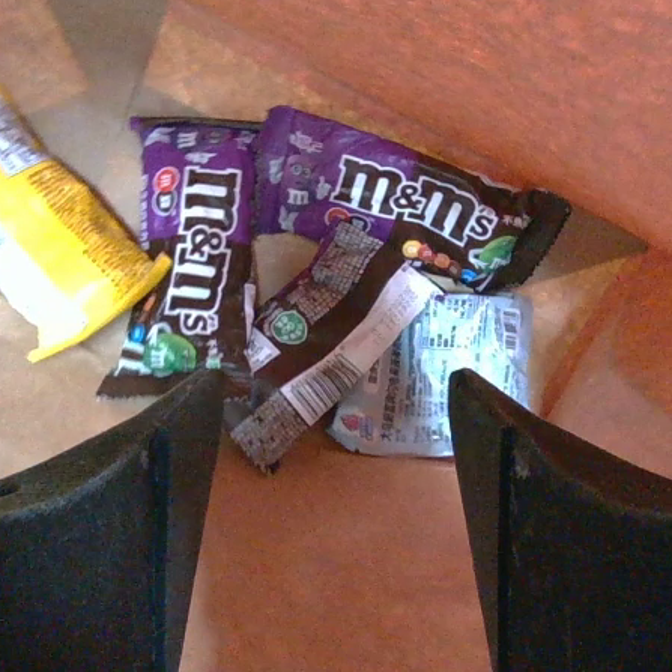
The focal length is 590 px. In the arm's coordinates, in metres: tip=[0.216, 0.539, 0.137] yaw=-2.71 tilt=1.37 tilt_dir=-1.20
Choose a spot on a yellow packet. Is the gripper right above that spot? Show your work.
Yellow packet: at (38, 235)
Where the gripper would land: (260, 465)
Error right in the picture ≈ -0.095 m
Error up in the picture ≈ 0.074 m
Picture right, in the arm's axes = (cos(yaw), sin(yaw)) = (cos(-2.71), sin(-2.71)) = (-0.908, -0.418)
Picture up, in the arm's axes = (-sin(yaw), cos(yaw)) = (0.418, -0.908)
Move = error right × picture right + error up × picture up = -0.095 × (-0.908, -0.418) + 0.074 × (0.418, -0.908) = (0.117, -0.027) m
Target = tip + move = (0.216, 0.539) + (0.117, -0.027) = (0.333, 0.512) m
Distance to move = √(0.117² + (-0.027)²) = 0.120 m
Lined up (within 0.02 m)? 0.120 ≥ 0.02, so no
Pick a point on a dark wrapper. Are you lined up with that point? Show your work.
Dark wrapper: at (314, 287)
Where the gripper would land: (260, 465)
Error right in the picture ≈ 0.013 m
Error up in the picture ≈ 0.067 m
Picture right, in the arm's axes = (cos(yaw), sin(yaw)) = (cos(-2.71), sin(-2.71)) = (-0.908, -0.418)
Picture up, in the arm's axes = (-sin(yaw), cos(yaw)) = (0.418, -0.908)
Move = error right × picture right + error up × picture up = 0.013 × (-0.908, -0.418) + 0.067 × (0.418, -0.908) = (0.016, -0.066) m
Target = tip + move = (0.216, 0.539) + (0.016, -0.066) = (0.232, 0.473) m
Distance to move = √(0.016² + (-0.066)²) = 0.068 m
Lined up (within 0.02 m)? 0.068 ≥ 0.02, so no
